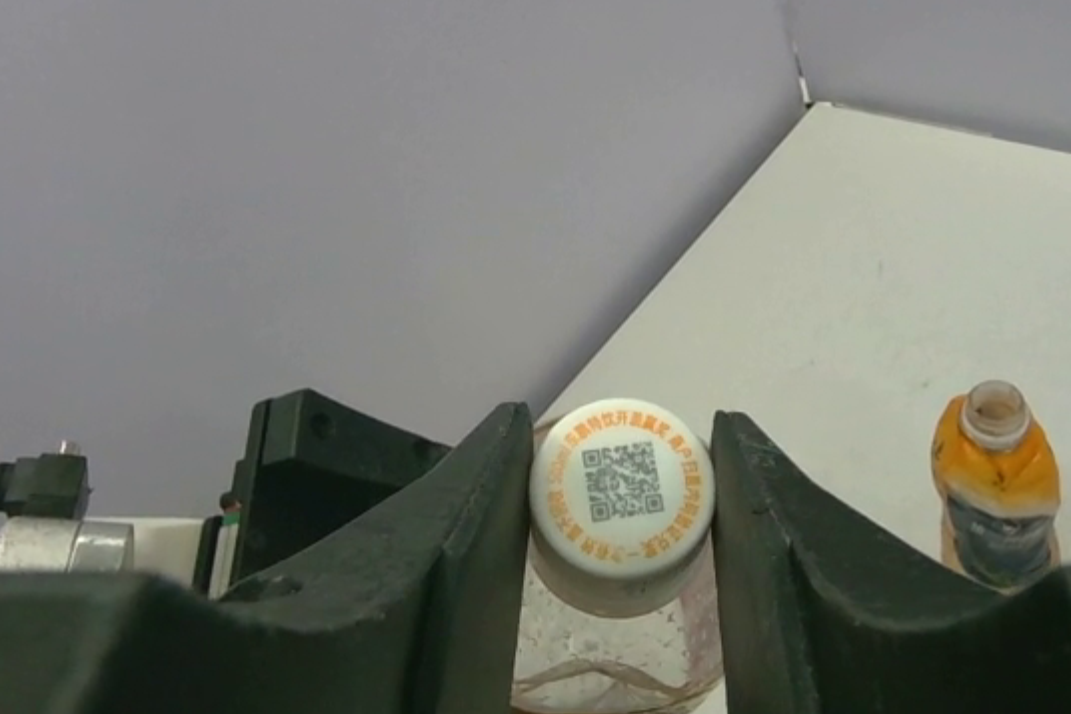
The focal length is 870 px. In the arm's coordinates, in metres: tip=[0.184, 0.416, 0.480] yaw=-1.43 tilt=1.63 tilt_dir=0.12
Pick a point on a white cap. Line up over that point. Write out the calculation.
White cap: pixel (622, 467)
Going straight down, the gripper lands at: (619, 421)
Error right in the image ≈ 0.002 m
Error up in the image ≈ -0.012 m
Image right, in the arm's axes = (cos(yaw), sin(yaw)) = (cos(-1.43), sin(-1.43)) = (0.140, -0.990)
Image up, in the arm's axes = (-sin(yaw), cos(yaw)) = (0.990, 0.140)
Move = error right × image right + error up × image up = 0.002 × (0.140, -0.990) + (-0.012) × (0.990, 0.140) = (-0.012, -0.004) m
Goal = tip + move = (0.184, 0.416) + (-0.012, -0.004) = (0.172, 0.412) m
Length of the move = √((-0.012)² + (-0.004)²) = 0.013 m
Lined up before the move (within 0.02 m)? 0.013 < 0.02, so yes
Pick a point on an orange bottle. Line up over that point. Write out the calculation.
Orange bottle: pixel (994, 457)
Going straight down, the gripper lands at: (619, 421)
Error right in the image ≈ 0.085 m
Error up in the image ≈ 0.152 m (measured in the arm's xy plane; from this camera angle, the point appears below the landing spot)
Image right, in the arm's axes = (cos(yaw), sin(yaw)) = (cos(-1.43), sin(-1.43)) = (0.140, -0.990)
Image up, in the arm's axes = (-sin(yaw), cos(yaw)) = (0.990, 0.140)
Move = error right × image right + error up × image up = 0.085 × (0.140, -0.990) + 0.152 × (0.990, 0.140) = (0.162, -0.063) m
Goal = tip + move = (0.184, 0.416) + (0.162, -0.063) = (0.346, 0.353) m
Length of the move = √(0.162² + (-0.063)²) = 0.174 m
Lined up before the move (within 0.02 m)? 0.174 ≥ 0.02, so no
